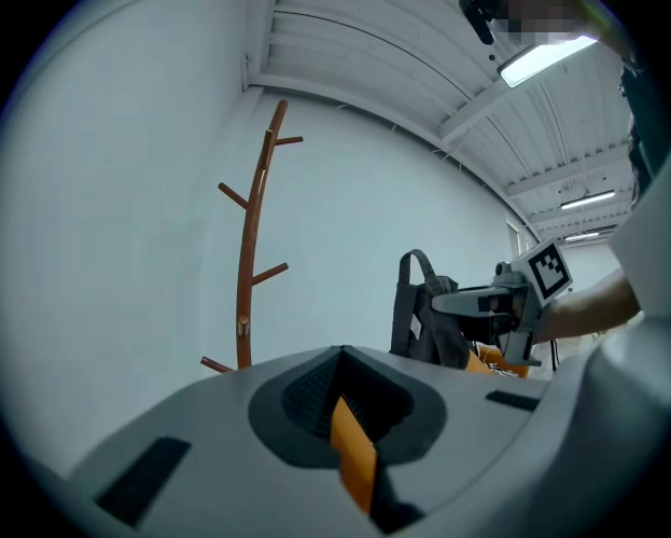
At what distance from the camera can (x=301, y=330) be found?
2.793 ft

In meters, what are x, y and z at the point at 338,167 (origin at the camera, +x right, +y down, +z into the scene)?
(0.020, -0.699, 1.013)

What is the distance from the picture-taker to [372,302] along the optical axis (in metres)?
1.01

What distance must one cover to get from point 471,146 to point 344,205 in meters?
1.94

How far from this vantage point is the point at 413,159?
4.208 feet

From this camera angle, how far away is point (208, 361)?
256 mm

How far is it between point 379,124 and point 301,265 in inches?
58.96

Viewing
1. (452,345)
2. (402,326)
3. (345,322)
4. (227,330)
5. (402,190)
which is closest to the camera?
(452,345)

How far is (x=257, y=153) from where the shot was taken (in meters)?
0.82

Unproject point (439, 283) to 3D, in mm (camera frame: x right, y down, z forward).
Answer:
(152, 20, 212)

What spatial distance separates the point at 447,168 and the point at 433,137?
437 mm

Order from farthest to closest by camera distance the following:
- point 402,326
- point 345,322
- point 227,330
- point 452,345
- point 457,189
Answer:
point 457,189, point 345,322, point 227,330, point 402,326, point 452,345

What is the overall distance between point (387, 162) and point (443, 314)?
1.38 m

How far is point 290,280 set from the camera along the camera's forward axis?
86.0cm

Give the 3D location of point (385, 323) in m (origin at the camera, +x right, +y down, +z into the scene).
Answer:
(0.330, 0.368, 1.026)

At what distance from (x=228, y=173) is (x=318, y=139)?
2.143 ft

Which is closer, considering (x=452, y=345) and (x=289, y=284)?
(x=452, y=345)

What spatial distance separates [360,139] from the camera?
1099 mm

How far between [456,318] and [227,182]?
1110 millimetres

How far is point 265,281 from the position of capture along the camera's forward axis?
816 millimetres

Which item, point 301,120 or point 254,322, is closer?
point 254,322

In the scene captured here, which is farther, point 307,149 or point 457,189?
point 457,189

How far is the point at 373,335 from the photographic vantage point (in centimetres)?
98.9
